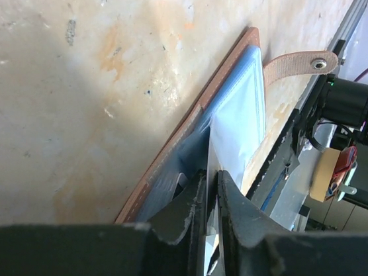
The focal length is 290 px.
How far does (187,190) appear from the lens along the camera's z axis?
11.4 centimetres

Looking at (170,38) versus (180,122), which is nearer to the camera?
(170,38)

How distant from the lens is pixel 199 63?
12.6 cm

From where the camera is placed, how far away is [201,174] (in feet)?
0.442

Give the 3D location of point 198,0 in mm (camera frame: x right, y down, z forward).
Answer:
(6, -53, 110)

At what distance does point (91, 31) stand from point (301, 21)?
8.12 inches

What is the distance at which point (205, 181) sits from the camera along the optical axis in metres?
0.129

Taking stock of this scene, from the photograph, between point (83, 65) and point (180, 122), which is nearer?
point (83, 65)

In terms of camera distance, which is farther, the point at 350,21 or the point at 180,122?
the point at 350,21

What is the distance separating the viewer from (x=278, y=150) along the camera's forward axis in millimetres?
312

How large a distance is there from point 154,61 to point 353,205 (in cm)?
490.7

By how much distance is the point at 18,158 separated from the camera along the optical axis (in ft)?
0.244

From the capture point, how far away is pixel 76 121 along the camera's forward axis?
8.5cm

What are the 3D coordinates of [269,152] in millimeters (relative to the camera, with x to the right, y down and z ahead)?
(89, 14, 289)

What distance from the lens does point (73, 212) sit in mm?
96

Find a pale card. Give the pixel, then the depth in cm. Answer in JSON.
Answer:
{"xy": [212, 171], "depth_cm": 14.4}

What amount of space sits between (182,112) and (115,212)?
50 mm

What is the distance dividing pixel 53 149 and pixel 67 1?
0.038 metres
